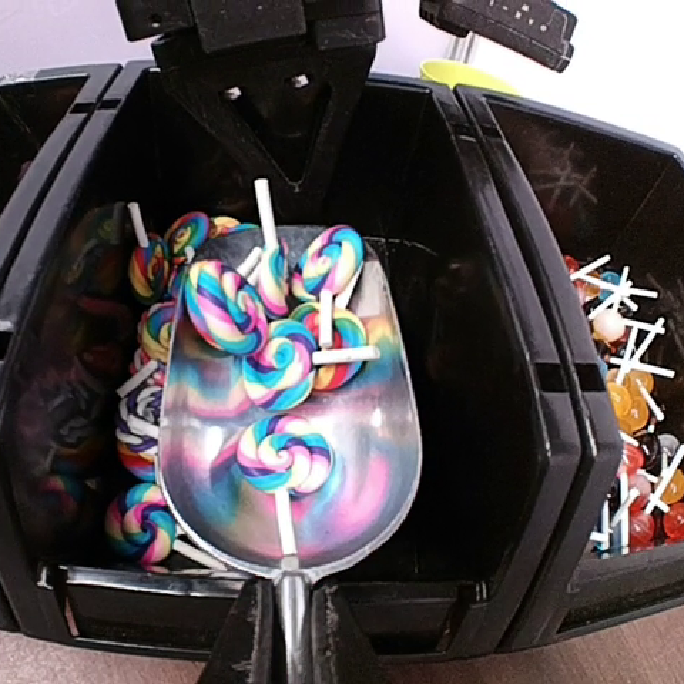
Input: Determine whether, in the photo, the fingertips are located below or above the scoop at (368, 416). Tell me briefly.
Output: The fingertips appear below the scoop at (368, 416) in the photo.
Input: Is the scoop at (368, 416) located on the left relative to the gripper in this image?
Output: No
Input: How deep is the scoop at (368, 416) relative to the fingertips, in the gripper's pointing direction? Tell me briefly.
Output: Roughly 3.1 centimetres ahead of the tips.
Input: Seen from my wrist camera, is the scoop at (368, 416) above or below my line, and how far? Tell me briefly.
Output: Just 2.6 centimetres up.
